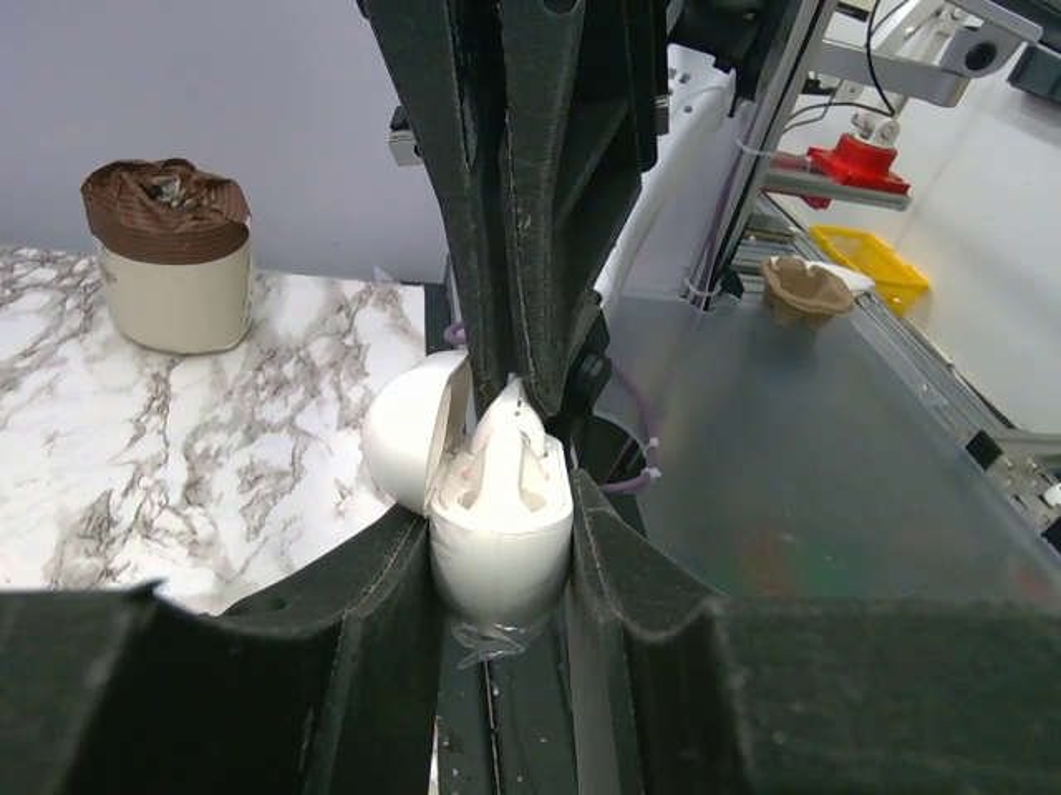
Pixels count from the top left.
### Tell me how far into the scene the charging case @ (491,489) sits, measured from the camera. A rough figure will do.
10 centimetres

